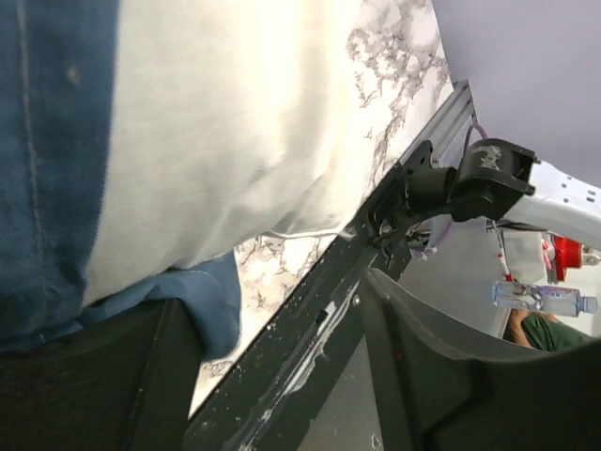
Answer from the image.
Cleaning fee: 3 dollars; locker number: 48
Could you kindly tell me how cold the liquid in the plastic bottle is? I'm sorry, but I can't tell the temperature of the bottle's contents from a photo.
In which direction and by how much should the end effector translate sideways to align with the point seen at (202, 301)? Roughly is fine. Left 3 cm.
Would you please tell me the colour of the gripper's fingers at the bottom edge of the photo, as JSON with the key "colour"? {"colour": "black"}
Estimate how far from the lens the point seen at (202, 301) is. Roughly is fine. About 12 cm.
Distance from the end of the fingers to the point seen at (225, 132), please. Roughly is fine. About 8 cm.
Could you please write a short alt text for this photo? A robot's dark gripper reaches toward white and blue fabric on a marble-patterned surface.
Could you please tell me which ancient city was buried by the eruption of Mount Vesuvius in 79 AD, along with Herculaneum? Pompeii was buried by that eruption along with Herculaneum.
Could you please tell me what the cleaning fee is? 3 dollars
